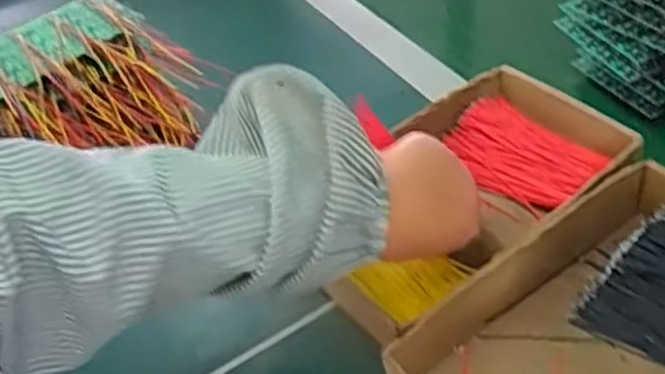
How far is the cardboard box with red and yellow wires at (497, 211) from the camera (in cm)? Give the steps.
Opposite edges: (331, 300), (590, 108)
Physical span ≈ 23.1 cm
Span in the image = sqrt((590 - 331)^2 + (300 - 108)^2) = 322 px
Focal length ≈ 740 px
Depth = focal length * physical span / span in the image = 740 * 23.1 / 322 = 53.1 cm
